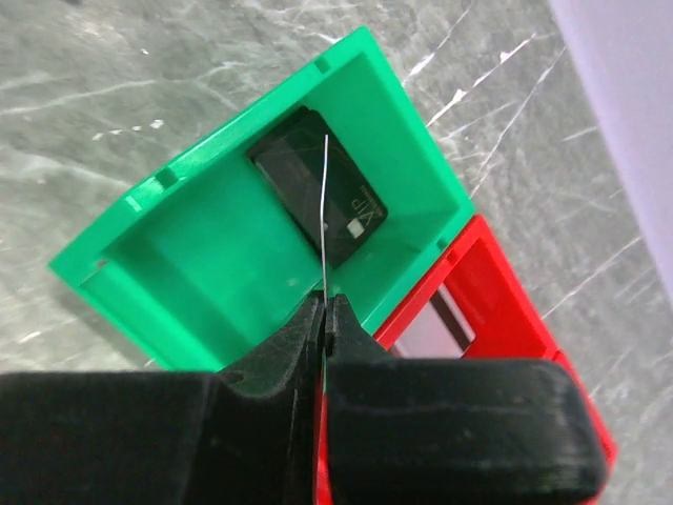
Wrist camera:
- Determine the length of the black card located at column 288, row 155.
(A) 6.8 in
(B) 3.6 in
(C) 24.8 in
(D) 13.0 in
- B
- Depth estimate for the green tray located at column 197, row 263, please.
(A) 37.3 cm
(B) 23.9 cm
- B
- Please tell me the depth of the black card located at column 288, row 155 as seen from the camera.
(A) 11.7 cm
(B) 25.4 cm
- B
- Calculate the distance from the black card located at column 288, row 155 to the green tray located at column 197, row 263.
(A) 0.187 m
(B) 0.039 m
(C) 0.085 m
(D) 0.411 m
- C
